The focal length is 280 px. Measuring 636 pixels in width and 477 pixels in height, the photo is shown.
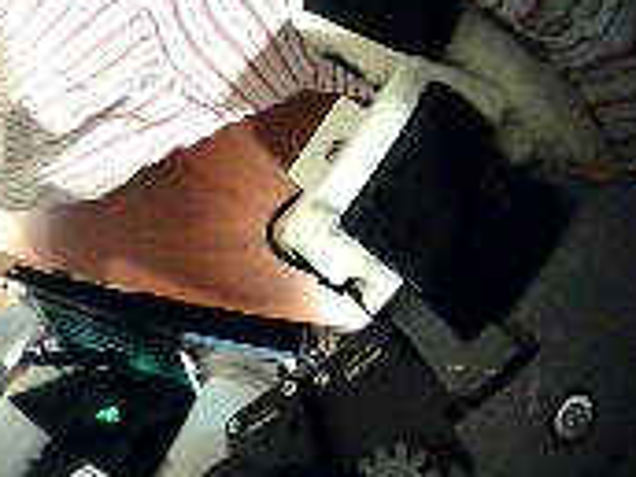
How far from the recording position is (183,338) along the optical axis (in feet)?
0.95

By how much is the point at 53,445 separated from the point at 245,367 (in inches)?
12.36

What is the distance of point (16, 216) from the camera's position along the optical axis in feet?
0.50

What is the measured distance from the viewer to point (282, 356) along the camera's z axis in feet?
0.91

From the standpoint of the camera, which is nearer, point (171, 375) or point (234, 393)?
point (234, 393)

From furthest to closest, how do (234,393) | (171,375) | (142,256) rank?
(171,375), (234,393), (142,256)

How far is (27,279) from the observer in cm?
32.2

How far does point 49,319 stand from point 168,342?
0.30 meters

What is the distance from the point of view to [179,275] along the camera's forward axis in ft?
0.54

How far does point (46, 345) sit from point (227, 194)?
622 mm

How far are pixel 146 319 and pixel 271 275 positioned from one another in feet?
0.80

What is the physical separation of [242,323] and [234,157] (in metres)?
0.23

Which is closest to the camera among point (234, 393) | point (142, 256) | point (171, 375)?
point (142, 256)

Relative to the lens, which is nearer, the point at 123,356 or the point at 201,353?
the point at 201,353

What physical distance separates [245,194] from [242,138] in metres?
0.03

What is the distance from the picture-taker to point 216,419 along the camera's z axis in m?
0.25

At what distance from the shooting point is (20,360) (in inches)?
12.23

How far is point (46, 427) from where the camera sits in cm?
26.1

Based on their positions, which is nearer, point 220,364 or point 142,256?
point 142,256

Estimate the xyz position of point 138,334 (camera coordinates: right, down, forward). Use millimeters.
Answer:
(-227, 138, 311)

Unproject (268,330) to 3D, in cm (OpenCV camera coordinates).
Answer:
(-4.9, 10.1, 29.8)

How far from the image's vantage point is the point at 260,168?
12.2cm

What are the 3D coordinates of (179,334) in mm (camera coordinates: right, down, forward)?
(-152, 117, 289)
